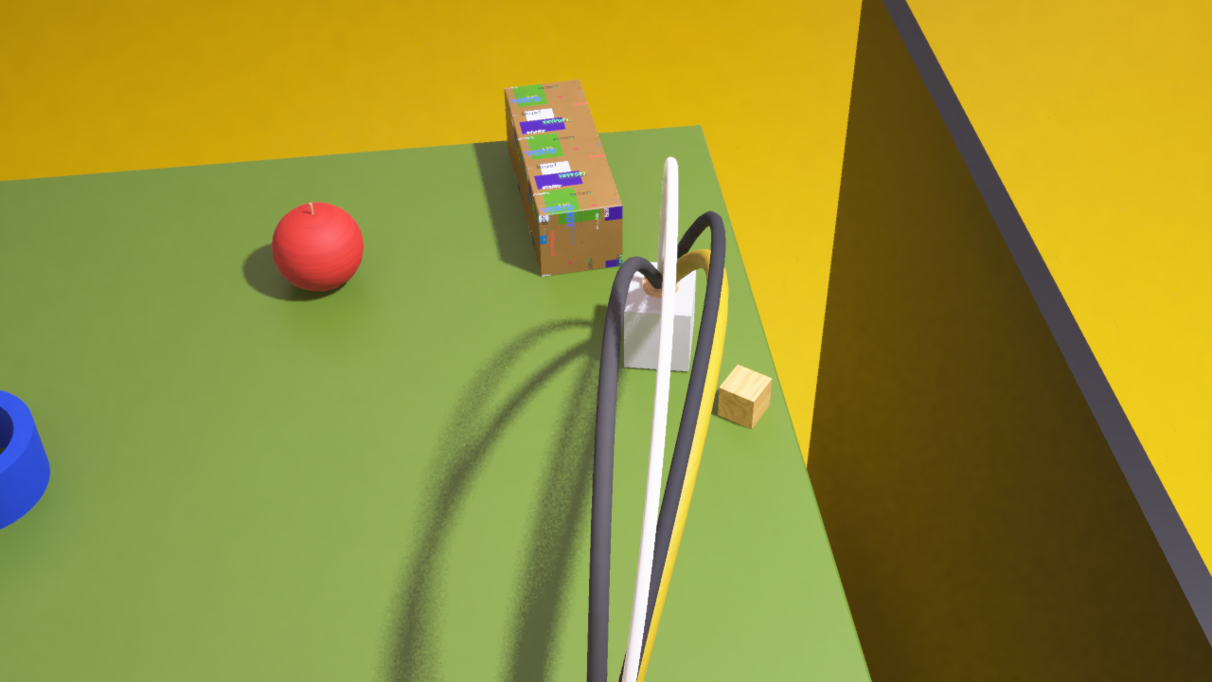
How far away does the box at pixel (x=563, y=178) sit from the point where this was shot in m?
=> 1.29 m
What's the depth of the cube at pixel (x=744, y=396) in this frame in m?
=> 1.15 m
Range to point (x=733, y=413) in m?
=> 1.16 m
Judging from the image, how far is point (x=9, y=445) from the cube at pixel (x=744, y=396) in m?
=> 0.52 m
